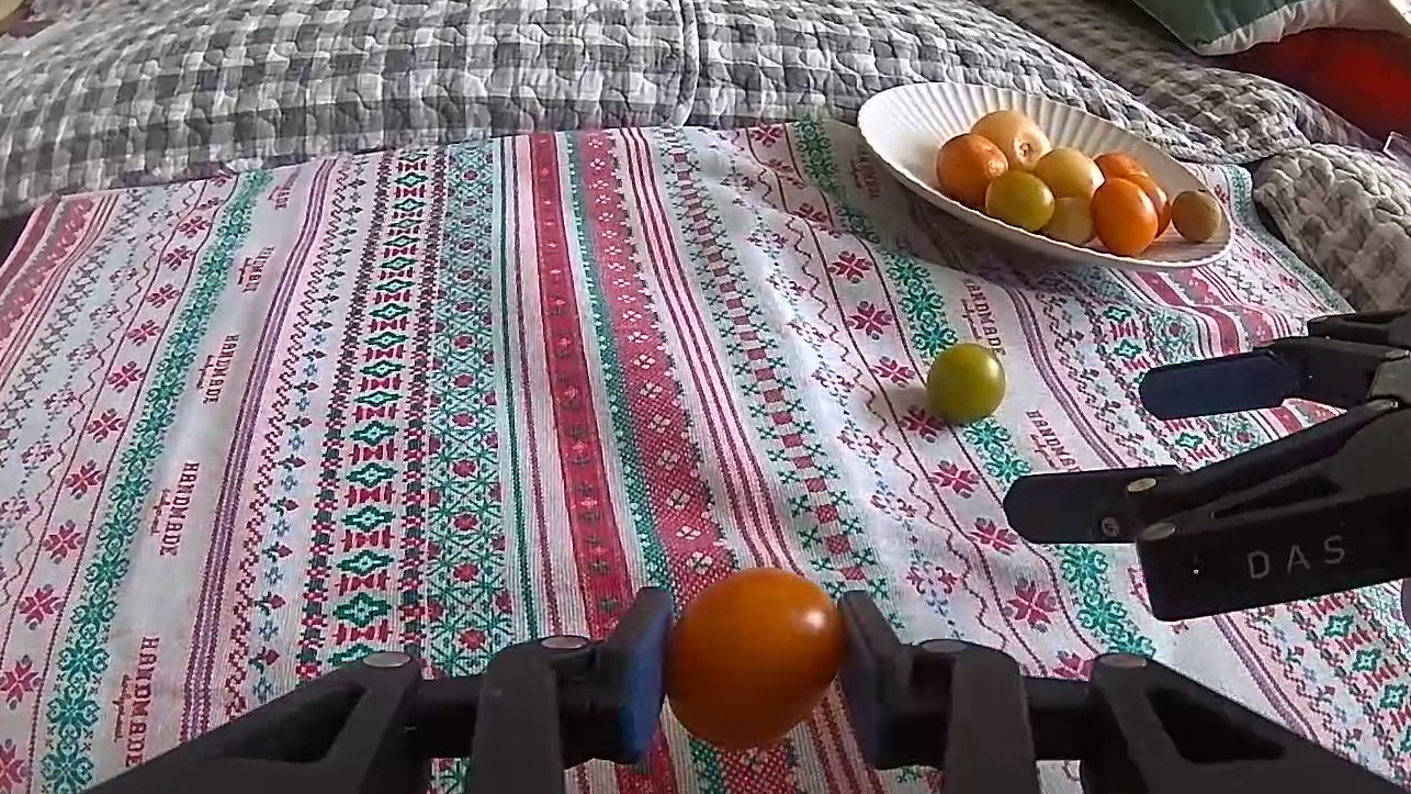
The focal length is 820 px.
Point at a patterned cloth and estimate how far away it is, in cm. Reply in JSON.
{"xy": [249, 433], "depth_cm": 24.0}
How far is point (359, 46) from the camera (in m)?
0.39
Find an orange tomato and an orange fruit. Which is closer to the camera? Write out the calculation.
Orange tomato: pixel (755, 651), depth ≈ 13.0 cm
Orange fruit: pixel (969, 165), depth ≈ 38.2 cm
Compare the depths: 13.0 < 38.2
Answer: orange tomato
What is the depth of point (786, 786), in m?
0.18
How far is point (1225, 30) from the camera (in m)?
0.55
